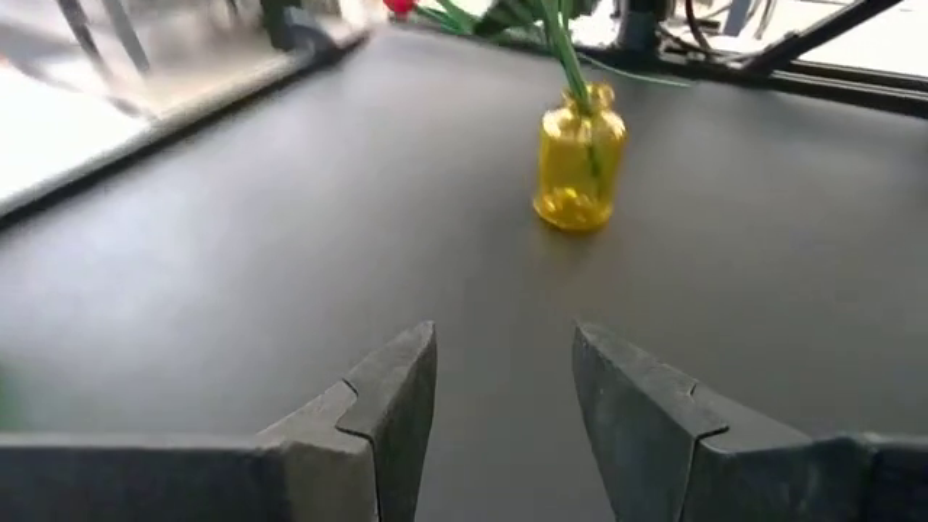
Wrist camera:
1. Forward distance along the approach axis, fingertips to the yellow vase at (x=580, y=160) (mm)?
Something like 234mm.
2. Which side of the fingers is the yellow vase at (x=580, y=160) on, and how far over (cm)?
For the yellow vase at (x=580, y=160): 6.7cm to the right.
